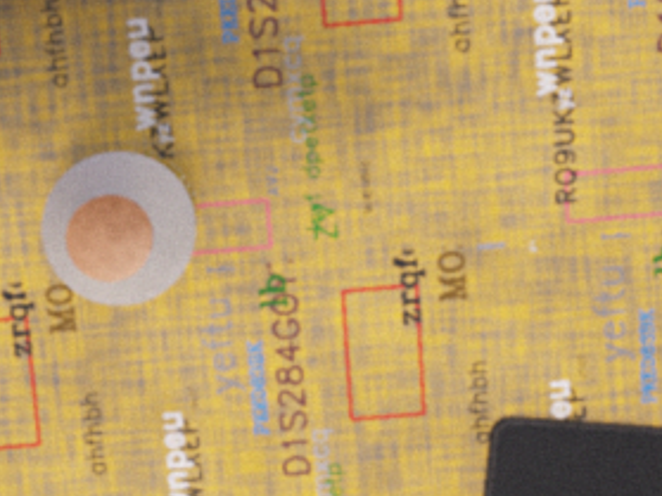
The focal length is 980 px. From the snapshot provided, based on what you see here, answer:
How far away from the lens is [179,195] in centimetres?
37.3

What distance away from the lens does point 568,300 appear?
0.503 m

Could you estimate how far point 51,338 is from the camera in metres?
0.471

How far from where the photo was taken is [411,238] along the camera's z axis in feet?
1.607

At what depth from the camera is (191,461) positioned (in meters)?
0.486

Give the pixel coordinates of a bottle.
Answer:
[119, 226]

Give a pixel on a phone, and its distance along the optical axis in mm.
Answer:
(632, 494), 509 mm

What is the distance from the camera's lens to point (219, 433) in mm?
487
